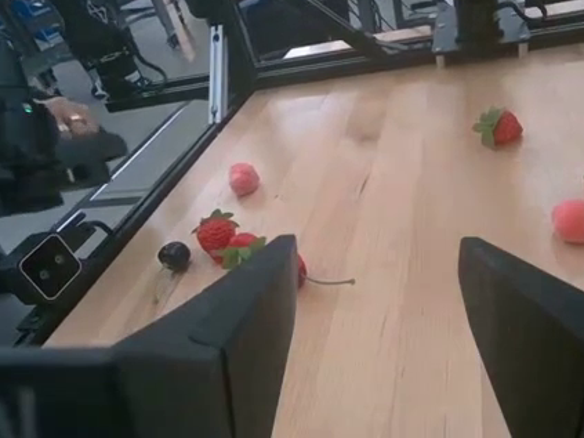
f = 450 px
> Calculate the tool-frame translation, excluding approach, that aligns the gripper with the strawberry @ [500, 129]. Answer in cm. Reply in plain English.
To center the strawberry @ [500, 129] on the tool axis, the gripper moves 14.0 cm right and 3.9 cm down.
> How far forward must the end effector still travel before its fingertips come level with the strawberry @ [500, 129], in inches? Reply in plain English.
For the fingertips to be even with the strawberry @ [500, 129], the arm must advance 12.5 in.
